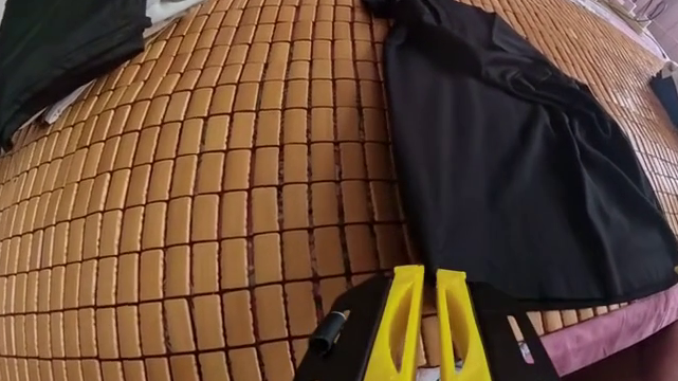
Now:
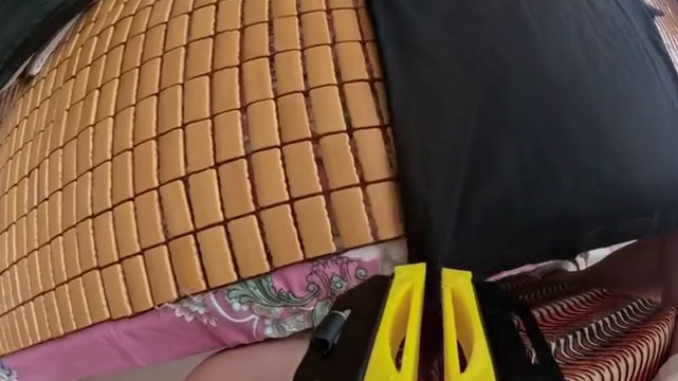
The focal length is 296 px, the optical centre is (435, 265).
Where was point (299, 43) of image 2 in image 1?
[305, 176]
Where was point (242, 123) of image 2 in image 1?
[248, 251]
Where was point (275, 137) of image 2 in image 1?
[278, 273]
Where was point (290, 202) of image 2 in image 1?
[289, 339]
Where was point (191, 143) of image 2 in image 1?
[198, 263]
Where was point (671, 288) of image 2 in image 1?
out of view
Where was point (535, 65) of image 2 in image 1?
[523, 201]
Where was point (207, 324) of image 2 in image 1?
out of view
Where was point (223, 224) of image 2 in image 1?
[224, 351]
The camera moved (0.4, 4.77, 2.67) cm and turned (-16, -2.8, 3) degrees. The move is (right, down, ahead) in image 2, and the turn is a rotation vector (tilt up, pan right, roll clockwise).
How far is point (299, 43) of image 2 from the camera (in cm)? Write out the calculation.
Match in image 1: (305, 176)
Lens distortion: too large to triangulate
Depth ≈ 19.6 cm
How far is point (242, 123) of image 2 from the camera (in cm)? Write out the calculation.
Match in image 1: (248, 251)
Lens distortion: too large to triangulate
Depth ≈ 18.7 cm
